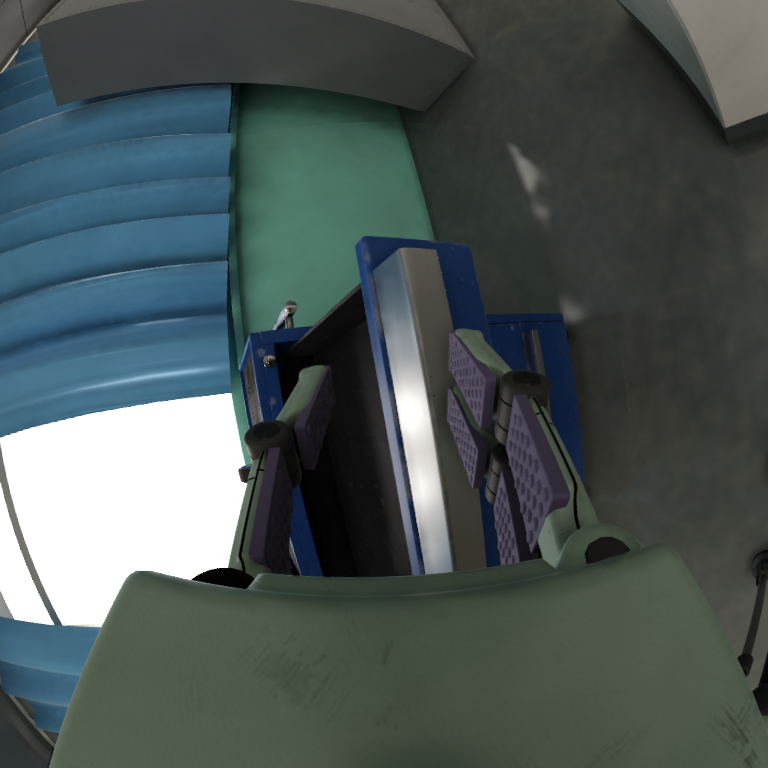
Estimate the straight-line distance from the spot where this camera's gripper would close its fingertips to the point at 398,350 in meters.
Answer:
0.057

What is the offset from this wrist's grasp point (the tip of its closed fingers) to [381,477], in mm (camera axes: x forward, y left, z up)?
(286, 6, -113)

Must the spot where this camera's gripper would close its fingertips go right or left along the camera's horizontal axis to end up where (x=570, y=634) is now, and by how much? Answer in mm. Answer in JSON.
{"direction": "right", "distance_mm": 17}

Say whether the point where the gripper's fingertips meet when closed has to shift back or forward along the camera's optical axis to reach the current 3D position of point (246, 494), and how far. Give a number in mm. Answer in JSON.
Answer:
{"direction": "back", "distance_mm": 52}

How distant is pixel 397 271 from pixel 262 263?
45.27 inches

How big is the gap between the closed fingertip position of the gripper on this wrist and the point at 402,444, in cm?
6.9

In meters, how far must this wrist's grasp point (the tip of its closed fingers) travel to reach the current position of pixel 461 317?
0.115

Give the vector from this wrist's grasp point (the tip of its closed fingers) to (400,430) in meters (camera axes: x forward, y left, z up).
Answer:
(0.062, -0.006, -0.021)

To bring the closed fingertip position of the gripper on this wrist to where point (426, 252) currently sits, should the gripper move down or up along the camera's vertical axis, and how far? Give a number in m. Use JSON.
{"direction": "up", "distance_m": 0.077}

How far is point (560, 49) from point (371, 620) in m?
1.497

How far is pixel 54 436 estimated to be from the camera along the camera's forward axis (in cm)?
105.5

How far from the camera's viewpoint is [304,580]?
41 millimetres

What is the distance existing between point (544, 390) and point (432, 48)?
1.657 m

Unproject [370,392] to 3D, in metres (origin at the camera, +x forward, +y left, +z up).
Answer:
(0.405, 0.016, -0.010)

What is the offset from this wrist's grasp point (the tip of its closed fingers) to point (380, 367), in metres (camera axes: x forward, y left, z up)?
(0.067, 0.005, 0.016)

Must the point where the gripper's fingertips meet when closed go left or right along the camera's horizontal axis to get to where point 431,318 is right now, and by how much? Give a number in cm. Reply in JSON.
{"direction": "right", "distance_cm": 2.1}

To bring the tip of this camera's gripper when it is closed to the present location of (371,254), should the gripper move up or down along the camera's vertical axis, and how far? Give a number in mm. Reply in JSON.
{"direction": "up", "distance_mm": 85}

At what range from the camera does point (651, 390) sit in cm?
75.2

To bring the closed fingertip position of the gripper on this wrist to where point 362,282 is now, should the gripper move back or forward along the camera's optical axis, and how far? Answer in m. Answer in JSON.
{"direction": "forward", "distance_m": 0.071}

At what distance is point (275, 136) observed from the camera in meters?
1.186
